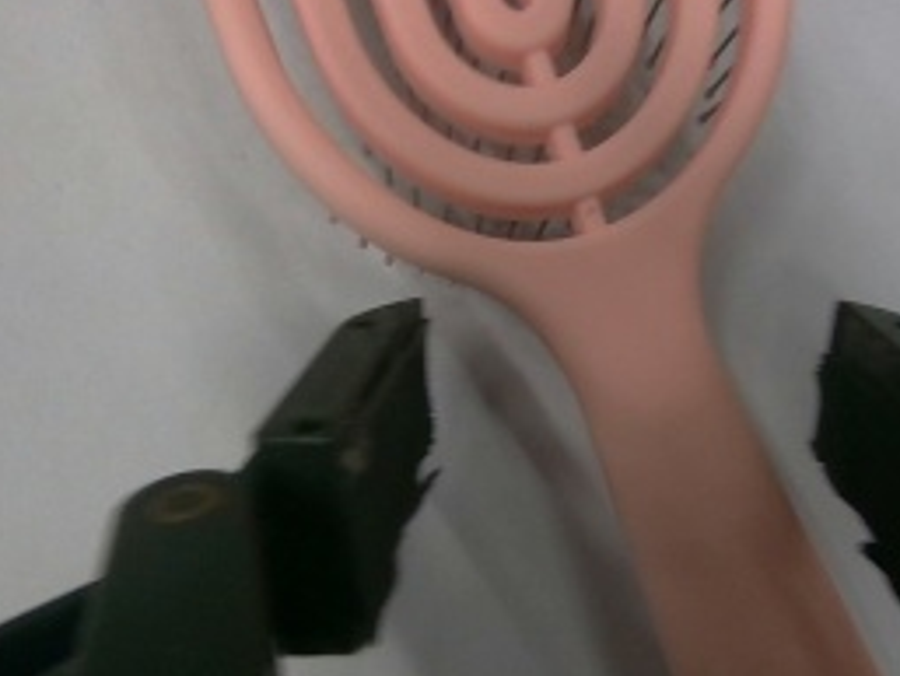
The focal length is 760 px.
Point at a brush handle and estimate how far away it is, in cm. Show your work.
Pixel: (765, 646)
Edges: (632, 546), (775, 481)
Size in the image = √((775 - 632)² + (546 - 481)²) = 157 px
Physical size ≈ 2.0 cm
Depth = focal length · physical size / size in the image = 760 · 2.0 / 157 = 9.7 cm
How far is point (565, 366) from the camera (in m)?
0.097
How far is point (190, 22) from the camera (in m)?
0.119
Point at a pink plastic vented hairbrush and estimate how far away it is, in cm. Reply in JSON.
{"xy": [548, 36], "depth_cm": 9.6}
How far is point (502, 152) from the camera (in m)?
0.101
